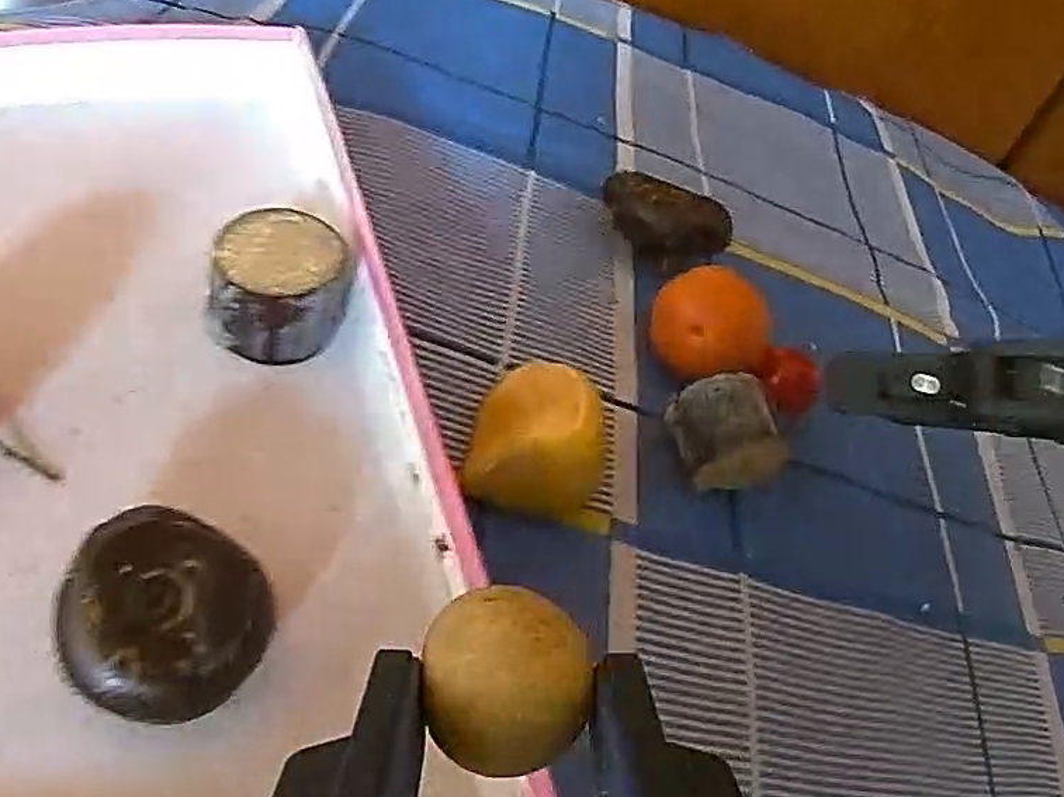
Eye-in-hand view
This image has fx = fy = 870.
### Judging by true size rather than image size, which is smaller: the small round tan fruit located at column 506, row 681 or the dark round fruit located at column 166, row 631?
the small round tan fruit

### Depth relative to the camera, the small round tan fruit located at column 506, row 681 vs the pink-edged white tray located at column 383, row 322: closer or farther?
closer

### In the wrist camera image, does the dark round fruit located at column 166, row 631 need to be moved right or left to be at the small round tan fruit located at column 506, row 681?
right

### is the dark round fruit located at column 166, row 631 left or right of the pink-edged white tray located at column 383, row 322 in this picture?
left

### Assuming the pink-edged white tray located at column 383, row 322 stays put, should the dark round fruit located at column 166, row 631 be carried down or up in the picture to reach it?
up

### On screen, must the pink-edged white tray located at column 383, row 322 move down or up to reach the small round tan fruit located at column 506, row 681?
down

